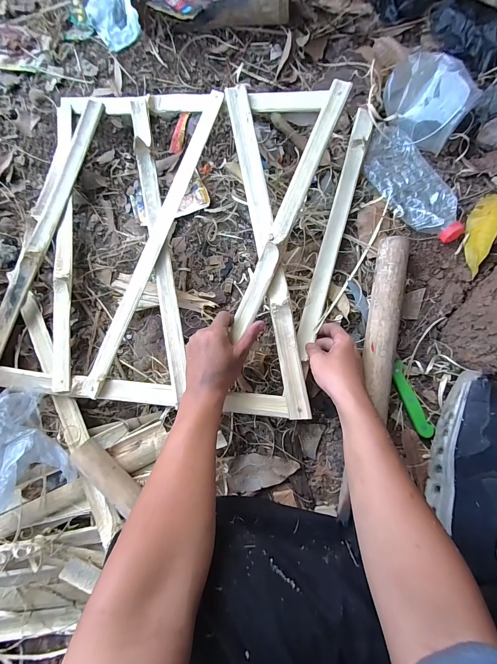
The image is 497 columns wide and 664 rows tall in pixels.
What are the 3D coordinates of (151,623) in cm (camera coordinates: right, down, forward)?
(-7.2, 21.7, 22.2)

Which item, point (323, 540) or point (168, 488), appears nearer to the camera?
point (168, 488)

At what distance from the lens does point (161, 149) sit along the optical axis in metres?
0.556

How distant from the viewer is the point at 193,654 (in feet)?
0.896

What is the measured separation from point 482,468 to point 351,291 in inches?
11.10

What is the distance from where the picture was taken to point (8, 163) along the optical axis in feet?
1.805

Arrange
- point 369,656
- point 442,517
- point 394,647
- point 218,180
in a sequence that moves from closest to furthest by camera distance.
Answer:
point 394,647
point 369,656
point 442,517
point 218,180

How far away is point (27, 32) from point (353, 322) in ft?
2.840

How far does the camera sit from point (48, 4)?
619mm

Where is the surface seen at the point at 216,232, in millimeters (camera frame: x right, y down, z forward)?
(-54, -164, 493)

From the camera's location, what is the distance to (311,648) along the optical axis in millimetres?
304

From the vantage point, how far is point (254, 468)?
45.6 centimetres

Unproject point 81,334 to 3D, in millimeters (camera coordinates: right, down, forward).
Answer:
(-272, 3, 486)

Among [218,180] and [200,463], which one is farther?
[218,180]

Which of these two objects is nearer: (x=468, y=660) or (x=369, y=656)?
(x=468, y=660)

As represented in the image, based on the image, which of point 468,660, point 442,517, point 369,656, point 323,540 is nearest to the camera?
point 468,660

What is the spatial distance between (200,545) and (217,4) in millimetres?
841

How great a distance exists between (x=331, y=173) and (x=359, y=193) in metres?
0.065

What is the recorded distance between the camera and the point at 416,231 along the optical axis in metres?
0.476

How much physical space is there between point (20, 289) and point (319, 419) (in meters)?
0.512

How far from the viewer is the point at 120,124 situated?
1.825 ft

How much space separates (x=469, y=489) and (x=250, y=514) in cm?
28.0

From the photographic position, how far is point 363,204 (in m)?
0.486
